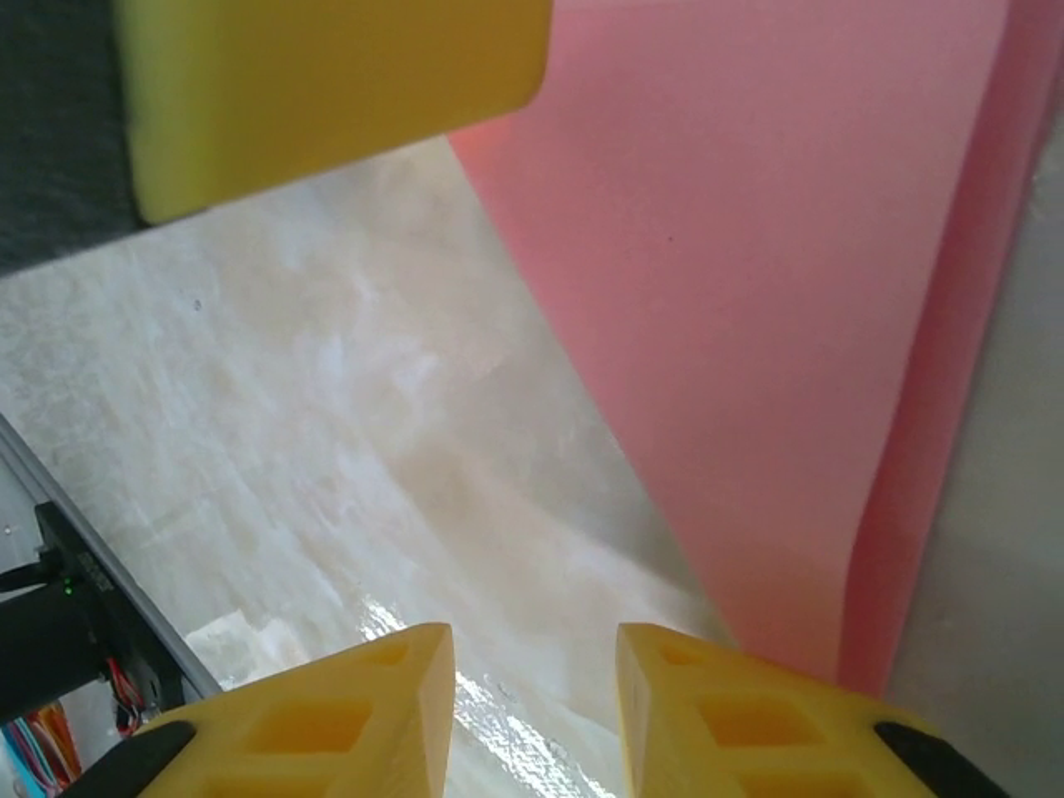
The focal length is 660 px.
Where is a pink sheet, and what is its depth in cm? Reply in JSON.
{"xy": [752, 200], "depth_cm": 7.4}
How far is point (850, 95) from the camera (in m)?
0.07
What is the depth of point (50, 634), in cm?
33.8
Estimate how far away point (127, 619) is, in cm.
33.1
